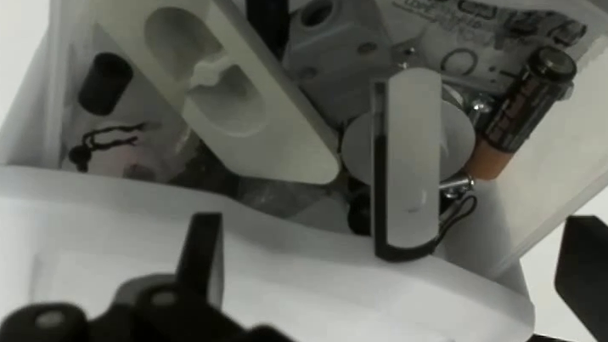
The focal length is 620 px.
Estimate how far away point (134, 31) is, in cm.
16.7
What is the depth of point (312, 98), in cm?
18.2
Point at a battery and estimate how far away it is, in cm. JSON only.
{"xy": [545, 82], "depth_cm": 17.9}
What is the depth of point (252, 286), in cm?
18.3
